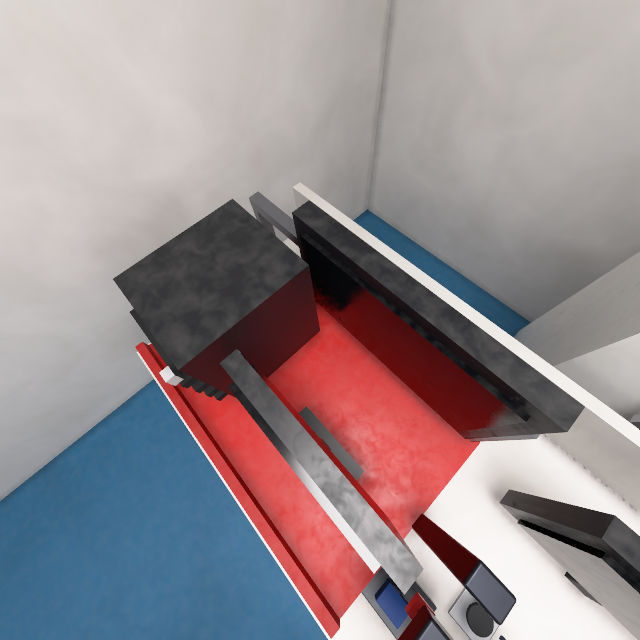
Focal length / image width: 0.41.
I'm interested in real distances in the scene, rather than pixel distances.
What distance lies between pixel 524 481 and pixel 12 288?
1901mm

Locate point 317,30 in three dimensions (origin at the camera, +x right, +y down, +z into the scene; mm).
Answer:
(-10, -1202, 1168)

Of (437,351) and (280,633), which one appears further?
(280,633)

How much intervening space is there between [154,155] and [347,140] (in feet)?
3.73

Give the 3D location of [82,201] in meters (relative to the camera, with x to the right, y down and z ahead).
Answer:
(-0.841, -0.419, 0.996)

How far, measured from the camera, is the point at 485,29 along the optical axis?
113.3cm

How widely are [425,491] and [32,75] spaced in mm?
1568

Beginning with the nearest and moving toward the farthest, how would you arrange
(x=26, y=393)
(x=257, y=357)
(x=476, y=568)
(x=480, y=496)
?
(x=476, y=568) → (x=257, y=357) → (x=480, y=496) → (x=26, y=393)

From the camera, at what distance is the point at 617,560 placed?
502 mm

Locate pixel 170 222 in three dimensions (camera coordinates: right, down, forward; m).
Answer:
(-0.678, -0.442, 1.276)

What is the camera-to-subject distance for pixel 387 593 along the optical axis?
0.79 meters

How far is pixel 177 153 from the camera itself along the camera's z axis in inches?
43.58

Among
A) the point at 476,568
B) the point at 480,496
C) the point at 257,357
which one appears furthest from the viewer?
the point at 480,496

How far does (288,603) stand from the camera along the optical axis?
1.41 metres

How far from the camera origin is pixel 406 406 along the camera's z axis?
3.039ft

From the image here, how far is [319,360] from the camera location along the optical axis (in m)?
1.01

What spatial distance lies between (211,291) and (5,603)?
2258 millimetres

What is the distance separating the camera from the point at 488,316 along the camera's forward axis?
6.464ft

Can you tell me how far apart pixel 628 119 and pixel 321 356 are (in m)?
1.39

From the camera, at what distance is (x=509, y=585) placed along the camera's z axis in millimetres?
818

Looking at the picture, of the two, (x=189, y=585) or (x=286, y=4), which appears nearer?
(x=286, y=4)

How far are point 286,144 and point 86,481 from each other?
2263 mm

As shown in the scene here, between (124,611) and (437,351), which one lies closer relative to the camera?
(437,351)
